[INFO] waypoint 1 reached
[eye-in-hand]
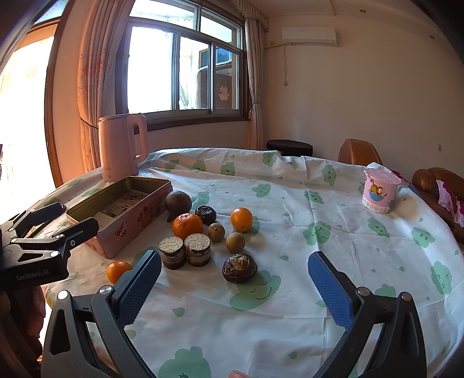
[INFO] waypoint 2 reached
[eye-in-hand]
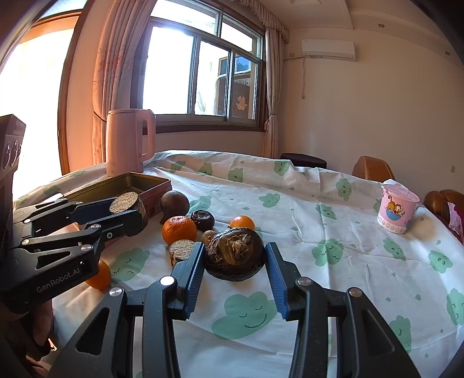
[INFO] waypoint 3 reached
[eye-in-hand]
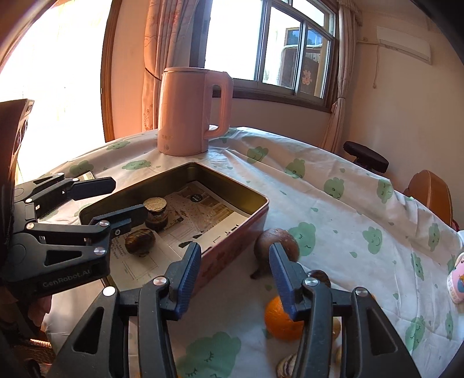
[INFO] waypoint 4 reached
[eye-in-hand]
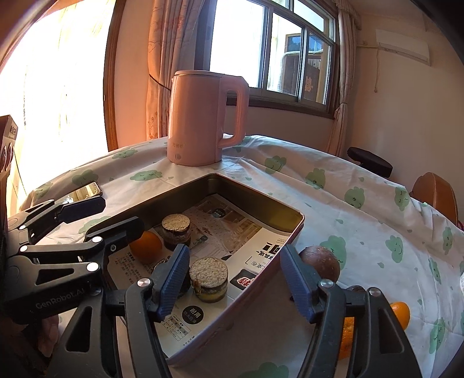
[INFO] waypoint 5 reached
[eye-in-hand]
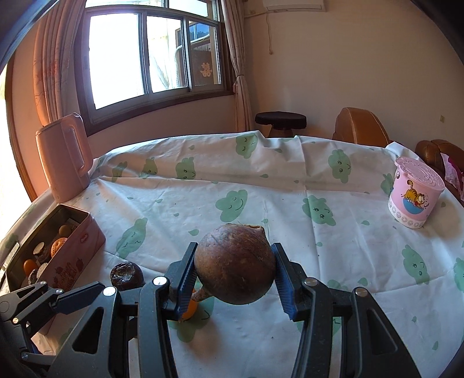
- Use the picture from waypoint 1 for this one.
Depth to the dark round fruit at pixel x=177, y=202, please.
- About 0.297 m.
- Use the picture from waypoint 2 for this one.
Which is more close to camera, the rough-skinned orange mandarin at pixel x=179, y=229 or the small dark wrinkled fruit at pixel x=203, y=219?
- The rough-skinned orange mandarin.
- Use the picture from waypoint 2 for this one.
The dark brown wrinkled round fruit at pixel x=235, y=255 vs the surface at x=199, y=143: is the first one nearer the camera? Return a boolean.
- True
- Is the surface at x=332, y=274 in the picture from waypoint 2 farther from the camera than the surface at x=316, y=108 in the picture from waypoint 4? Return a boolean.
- False
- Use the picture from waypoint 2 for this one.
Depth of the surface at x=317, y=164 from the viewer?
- About 1.864 m.
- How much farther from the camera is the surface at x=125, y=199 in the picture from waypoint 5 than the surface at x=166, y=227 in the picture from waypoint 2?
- 0.074 m.
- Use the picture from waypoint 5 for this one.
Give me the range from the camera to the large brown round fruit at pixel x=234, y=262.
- About 0.083 m.
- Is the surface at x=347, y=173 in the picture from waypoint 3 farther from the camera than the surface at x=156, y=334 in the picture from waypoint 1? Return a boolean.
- True
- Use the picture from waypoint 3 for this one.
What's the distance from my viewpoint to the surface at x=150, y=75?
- About 0.712 m.
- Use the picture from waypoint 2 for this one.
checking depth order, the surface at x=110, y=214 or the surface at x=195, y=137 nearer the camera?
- The surface at x=110, y=214.
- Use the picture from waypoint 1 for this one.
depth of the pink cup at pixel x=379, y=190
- About 0.307 m.
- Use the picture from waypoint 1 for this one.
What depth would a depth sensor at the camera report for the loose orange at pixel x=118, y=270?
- About 0.160 m.
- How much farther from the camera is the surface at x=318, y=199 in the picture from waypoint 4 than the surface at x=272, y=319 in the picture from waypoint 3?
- 0.185 m.
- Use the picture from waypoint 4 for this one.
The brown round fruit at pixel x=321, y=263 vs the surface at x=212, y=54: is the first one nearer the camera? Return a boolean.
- True
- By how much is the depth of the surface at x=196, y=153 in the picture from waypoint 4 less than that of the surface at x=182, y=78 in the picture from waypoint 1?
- 1.036 m.
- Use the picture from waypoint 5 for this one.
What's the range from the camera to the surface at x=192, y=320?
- About 0.127 m.
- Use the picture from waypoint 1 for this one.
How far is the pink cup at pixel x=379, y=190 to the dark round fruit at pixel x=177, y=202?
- About 0.428 m.
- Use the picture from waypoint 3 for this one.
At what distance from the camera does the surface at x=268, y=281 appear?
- About 0.174 m.
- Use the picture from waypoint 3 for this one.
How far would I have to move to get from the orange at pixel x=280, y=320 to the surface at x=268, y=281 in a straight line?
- About 0.061 m.
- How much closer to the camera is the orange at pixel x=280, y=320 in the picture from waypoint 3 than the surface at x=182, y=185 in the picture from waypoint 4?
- 0.110 m.
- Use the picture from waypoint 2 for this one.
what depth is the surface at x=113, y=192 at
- About 0.340 m.
